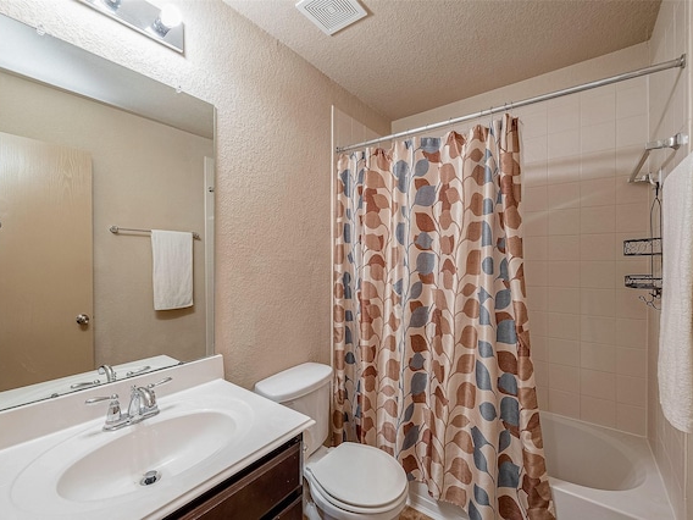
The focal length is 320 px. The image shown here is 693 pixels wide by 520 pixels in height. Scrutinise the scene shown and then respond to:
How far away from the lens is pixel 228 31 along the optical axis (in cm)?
140

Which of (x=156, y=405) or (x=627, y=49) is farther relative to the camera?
(x=627, y=49)

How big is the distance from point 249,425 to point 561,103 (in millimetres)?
2408

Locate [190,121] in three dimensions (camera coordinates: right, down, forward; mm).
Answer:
(-630, -558, 1256)

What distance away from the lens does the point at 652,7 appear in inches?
58.3

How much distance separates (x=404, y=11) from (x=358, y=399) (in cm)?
203

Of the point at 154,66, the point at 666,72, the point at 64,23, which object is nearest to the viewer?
the point at 64,23

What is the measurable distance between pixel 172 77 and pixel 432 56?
136 centimetres

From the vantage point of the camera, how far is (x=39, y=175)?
0.91 m

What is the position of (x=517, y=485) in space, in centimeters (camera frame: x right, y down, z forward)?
(74, 98, 140)

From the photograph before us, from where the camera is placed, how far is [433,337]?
5.16 feet

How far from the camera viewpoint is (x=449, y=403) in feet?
4.92

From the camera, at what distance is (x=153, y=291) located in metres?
1.17

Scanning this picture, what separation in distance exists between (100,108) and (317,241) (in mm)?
1143

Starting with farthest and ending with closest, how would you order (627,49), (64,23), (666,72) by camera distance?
(627,49) → (666,72) → (64,23)

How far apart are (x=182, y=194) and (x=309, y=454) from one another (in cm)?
132

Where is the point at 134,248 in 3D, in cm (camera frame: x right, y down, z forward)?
(-77, -4, 112)

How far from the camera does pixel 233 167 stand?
4.62 feet

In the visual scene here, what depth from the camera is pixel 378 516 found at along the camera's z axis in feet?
3.91

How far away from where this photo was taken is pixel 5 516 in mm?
604

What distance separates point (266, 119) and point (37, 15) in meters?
0.84

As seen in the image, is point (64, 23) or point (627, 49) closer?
point (64, 23)
